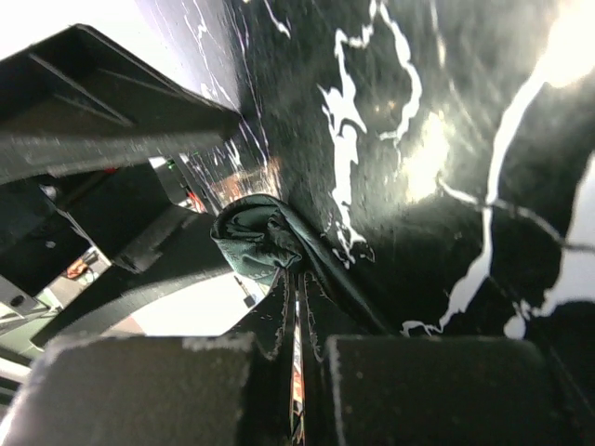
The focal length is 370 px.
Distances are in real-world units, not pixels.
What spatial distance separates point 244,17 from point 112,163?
0.230 feet

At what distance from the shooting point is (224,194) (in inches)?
11.58

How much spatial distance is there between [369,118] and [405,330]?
0.063 m

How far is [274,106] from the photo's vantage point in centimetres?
9.6

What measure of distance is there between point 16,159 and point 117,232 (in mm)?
81

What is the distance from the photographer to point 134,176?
0.631ft

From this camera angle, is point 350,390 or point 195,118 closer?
point 350,390

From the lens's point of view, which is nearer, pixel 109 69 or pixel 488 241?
pixel 488 241

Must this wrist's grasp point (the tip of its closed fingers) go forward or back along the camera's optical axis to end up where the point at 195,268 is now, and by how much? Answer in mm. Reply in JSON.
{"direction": "forward", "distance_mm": 32}

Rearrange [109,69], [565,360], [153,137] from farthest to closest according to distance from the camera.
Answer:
[109,69] → [153,137] → [565,360]

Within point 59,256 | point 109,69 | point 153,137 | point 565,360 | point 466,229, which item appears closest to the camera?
point 565,360

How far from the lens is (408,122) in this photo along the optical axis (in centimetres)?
5.3

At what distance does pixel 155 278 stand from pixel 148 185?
0.054 m

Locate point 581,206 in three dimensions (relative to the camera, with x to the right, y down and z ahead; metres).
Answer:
(0.028, -0.002, 0.037)

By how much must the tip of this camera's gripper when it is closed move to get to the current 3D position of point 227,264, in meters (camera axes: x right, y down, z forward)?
(-0.034, -0.001, 0.029)

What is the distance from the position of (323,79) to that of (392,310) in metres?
0.064

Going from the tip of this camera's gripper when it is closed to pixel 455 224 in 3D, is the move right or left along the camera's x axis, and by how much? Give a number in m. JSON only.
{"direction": "right", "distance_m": 0.026}

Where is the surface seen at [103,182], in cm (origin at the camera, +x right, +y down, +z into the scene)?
(-9.8, -2.2, 17.9)

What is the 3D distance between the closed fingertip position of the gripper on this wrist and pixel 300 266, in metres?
0.016

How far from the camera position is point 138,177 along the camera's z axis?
0.195 m

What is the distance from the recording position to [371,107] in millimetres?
59

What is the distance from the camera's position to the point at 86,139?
0.384ft

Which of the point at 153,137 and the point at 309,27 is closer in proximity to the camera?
the point at 309,27

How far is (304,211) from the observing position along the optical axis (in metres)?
0.124

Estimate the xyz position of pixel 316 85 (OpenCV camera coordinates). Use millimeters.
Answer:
(3, -27, 70)

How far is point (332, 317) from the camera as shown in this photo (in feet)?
0.301

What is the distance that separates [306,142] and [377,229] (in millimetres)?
28
